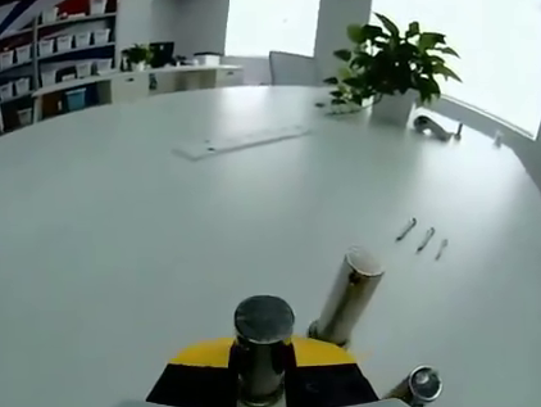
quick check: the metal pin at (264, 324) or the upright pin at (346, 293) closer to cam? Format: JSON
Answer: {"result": "metal pin"}
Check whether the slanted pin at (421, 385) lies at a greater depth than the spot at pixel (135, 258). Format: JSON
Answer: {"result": false}
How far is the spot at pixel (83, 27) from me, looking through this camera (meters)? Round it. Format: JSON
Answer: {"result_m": 3.16}
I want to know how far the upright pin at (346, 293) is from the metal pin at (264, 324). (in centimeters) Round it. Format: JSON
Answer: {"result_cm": 4}
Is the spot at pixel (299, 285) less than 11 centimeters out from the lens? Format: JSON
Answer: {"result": false}
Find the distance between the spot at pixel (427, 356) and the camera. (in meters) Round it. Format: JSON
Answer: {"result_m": 0.13}
